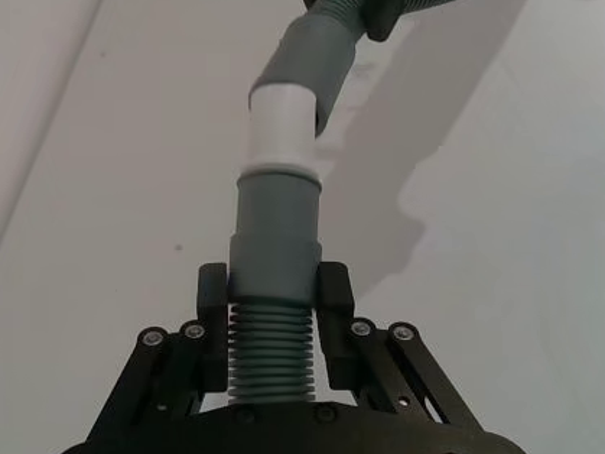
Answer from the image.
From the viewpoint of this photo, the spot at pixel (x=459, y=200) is 352 millimetres away.
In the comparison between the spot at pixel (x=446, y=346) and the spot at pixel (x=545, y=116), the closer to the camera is the spot at pixel (x=446, y=346).
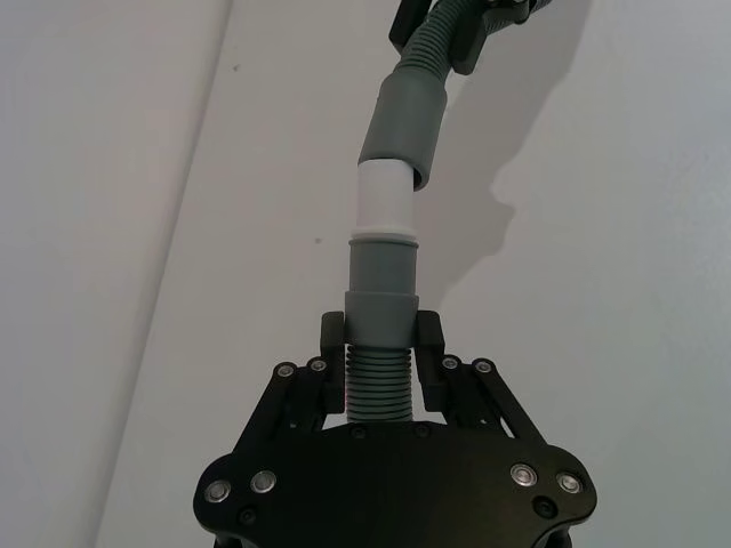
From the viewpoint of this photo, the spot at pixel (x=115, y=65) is 452 millimetres away.
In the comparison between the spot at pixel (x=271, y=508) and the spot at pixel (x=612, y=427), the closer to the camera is the spot at pixel (x=271, y=508).
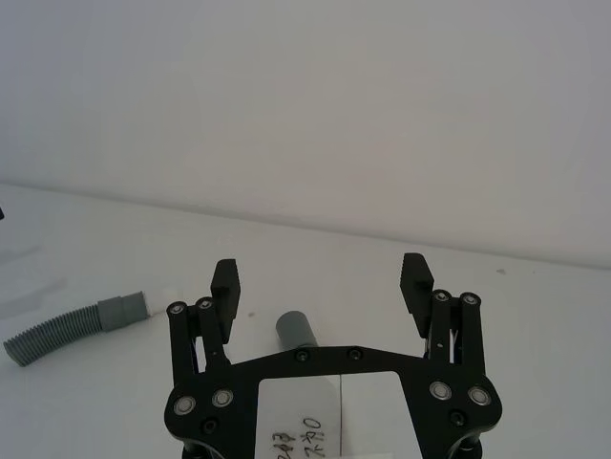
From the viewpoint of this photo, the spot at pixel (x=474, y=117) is 374 millimetres away.
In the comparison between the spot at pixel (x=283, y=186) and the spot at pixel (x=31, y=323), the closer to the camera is the spot at pixel (x=31, y=323).
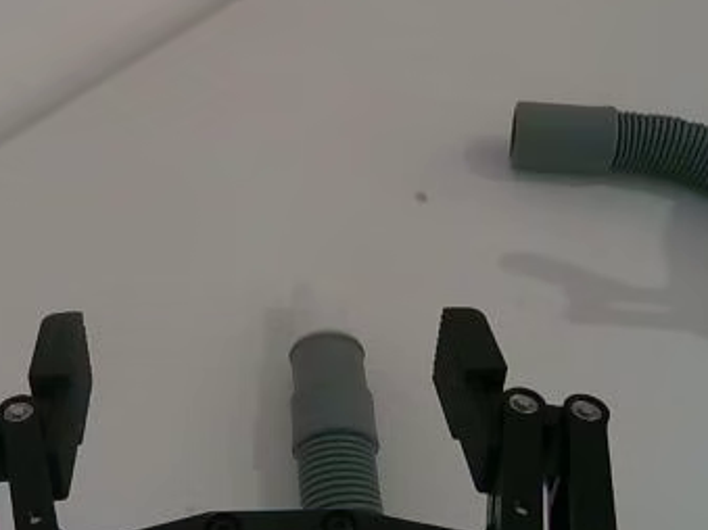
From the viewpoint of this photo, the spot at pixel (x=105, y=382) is 263 millimetres away.
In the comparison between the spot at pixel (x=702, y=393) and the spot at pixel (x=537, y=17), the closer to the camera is the spot at pixel (x=702, y=393).
